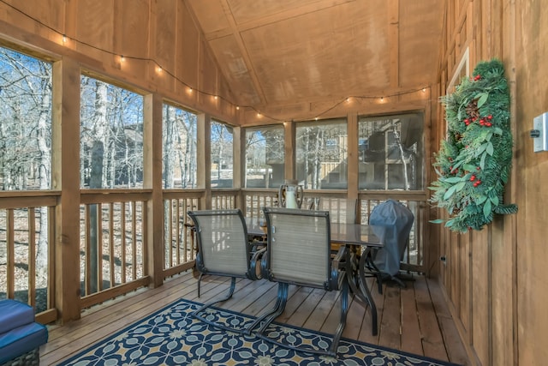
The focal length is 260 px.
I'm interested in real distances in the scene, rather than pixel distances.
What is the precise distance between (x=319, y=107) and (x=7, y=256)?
410 cm

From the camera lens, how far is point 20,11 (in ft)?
6.97

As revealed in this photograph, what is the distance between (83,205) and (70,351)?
131 centimetres

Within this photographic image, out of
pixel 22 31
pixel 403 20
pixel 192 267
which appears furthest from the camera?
pixel 192 267

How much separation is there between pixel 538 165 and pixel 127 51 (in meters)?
3.57

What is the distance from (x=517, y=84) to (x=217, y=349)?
8.04ft

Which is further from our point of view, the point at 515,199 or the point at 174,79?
the point at 174,79

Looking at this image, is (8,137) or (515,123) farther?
(8,137)

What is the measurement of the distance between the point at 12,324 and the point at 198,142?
116 inches

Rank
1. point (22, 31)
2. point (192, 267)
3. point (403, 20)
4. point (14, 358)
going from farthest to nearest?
point (192, 267)
point (403, 20)
point (22, 31)
point (14, 358)

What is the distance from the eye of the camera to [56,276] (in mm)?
2387

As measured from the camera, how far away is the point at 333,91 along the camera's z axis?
422 cm

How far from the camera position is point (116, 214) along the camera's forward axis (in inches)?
124

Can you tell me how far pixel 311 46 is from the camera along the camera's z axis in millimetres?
3824

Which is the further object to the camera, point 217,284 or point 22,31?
point 217,284

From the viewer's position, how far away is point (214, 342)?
210cm

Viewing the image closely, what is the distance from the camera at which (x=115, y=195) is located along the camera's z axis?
289cm

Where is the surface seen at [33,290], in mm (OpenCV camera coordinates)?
(-2074, 924, 2275)

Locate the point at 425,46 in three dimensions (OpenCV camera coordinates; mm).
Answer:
(1978, -1781, 3447)

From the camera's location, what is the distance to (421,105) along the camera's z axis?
146 inches

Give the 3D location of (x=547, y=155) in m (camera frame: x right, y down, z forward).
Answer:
(1.00, -0.10, 0.97)

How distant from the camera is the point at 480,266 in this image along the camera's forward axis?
1.69 meters

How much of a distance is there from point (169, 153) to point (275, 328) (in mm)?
2652
